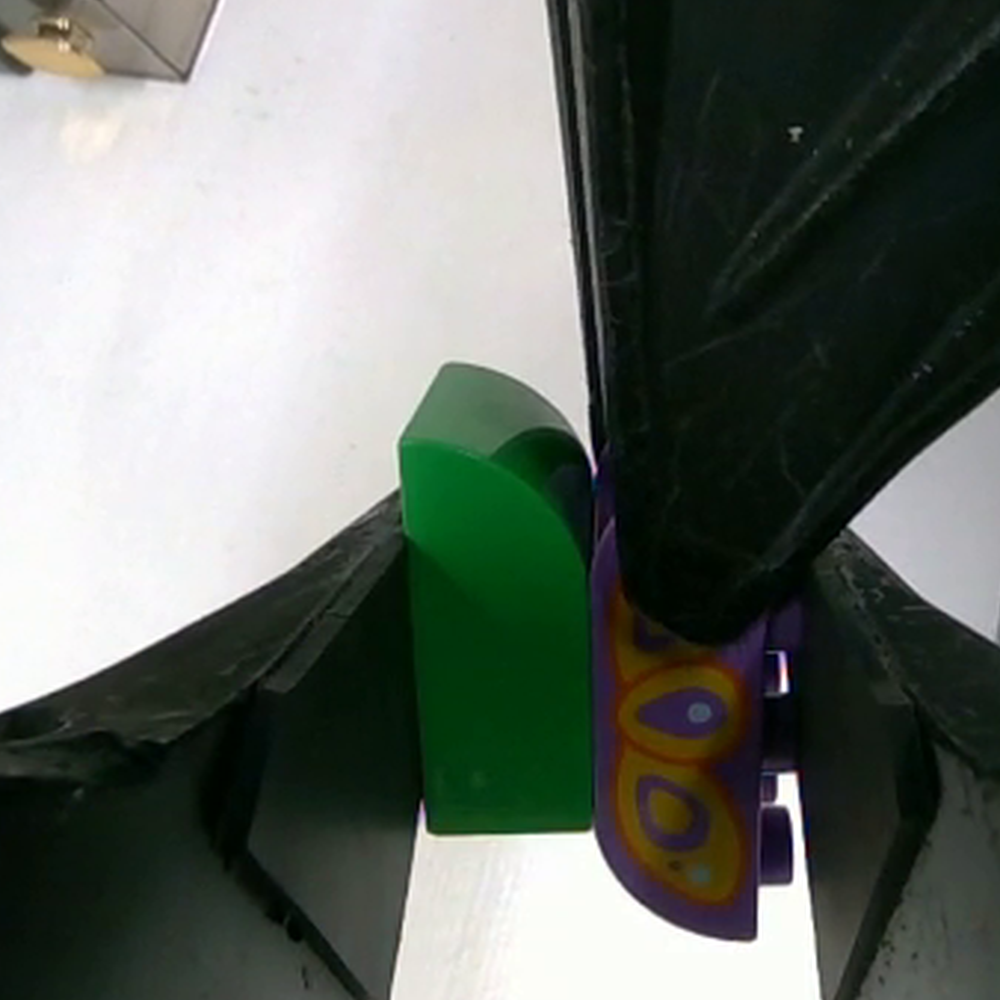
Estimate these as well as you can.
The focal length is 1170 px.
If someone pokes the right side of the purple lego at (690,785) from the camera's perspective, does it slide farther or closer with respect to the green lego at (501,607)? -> closer
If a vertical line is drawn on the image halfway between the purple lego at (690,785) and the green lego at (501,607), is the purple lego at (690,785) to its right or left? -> right
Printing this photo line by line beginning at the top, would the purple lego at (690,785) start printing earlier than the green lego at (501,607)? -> no
